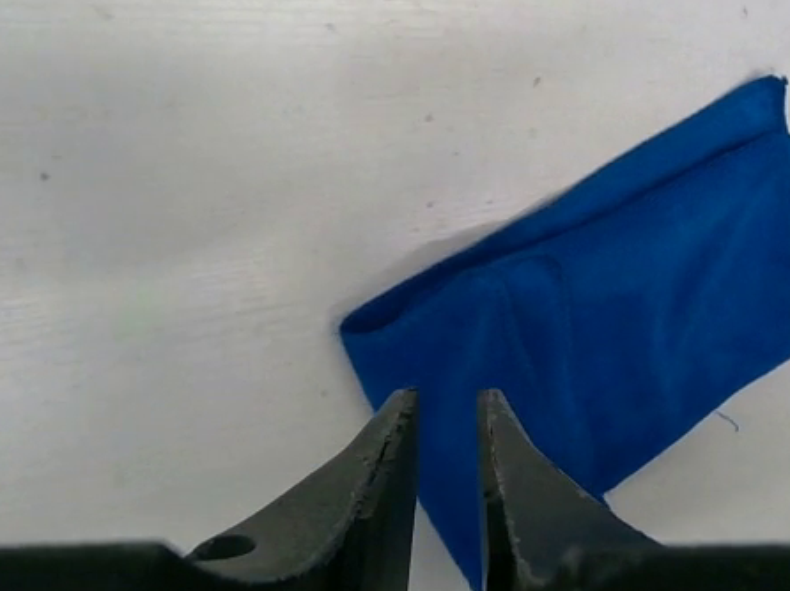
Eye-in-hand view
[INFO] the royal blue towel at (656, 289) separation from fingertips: 17.3 centimeters.
